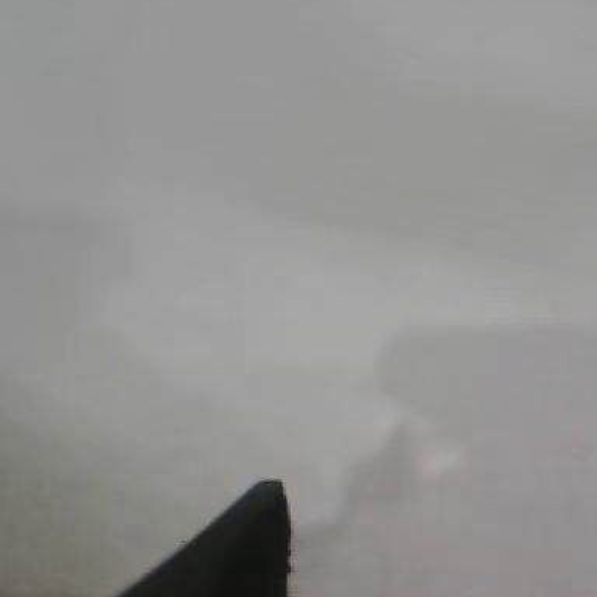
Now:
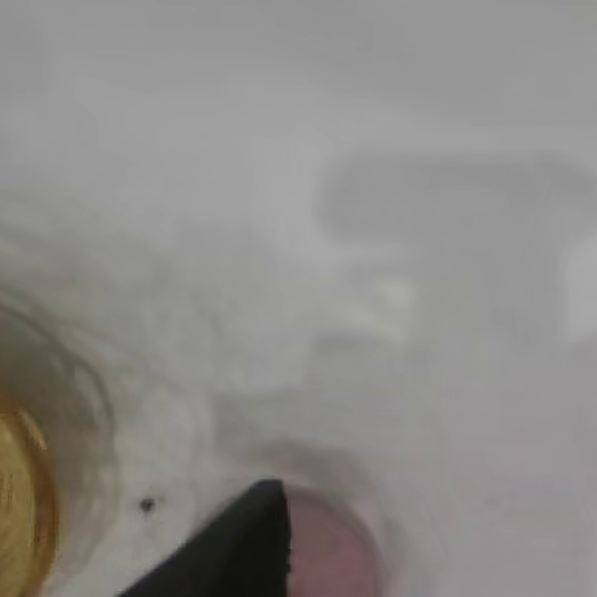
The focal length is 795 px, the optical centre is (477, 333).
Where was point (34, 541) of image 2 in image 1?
out of view
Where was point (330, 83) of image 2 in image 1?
[383, 366]
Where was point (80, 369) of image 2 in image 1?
out of view
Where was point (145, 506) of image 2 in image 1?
out of view
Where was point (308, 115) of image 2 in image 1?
[363, 397]
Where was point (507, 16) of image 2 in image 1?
[548, 297]
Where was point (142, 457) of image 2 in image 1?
out of view
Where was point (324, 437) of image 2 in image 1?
out of view
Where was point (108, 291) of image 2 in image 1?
hidden
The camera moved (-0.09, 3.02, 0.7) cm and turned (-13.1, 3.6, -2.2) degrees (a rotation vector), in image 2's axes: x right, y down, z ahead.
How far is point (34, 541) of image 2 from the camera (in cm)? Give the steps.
In image 1: out of view, so can't triangulate
Depth by eye: about 24.5 cm
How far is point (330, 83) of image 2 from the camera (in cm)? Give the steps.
In image 1: (383, 366)
Lens distortion: small
With the camera's turn undone = (383, 366) rotated by (13.1, -3.6, 2.2) degrees = (332, 177)
Disparity in y = 177 - 83 = 94 px
Pixels from centre = 177 - 333 = -156 px
Depth = (focal length * move down - pixels from centre * move ahead) / disparity = (795 * 3.02 - (-156) * 0.7) / 94 = (2400.9 - (-109.2)) / 94 = 2510.1 / 94 = 26.7 cm
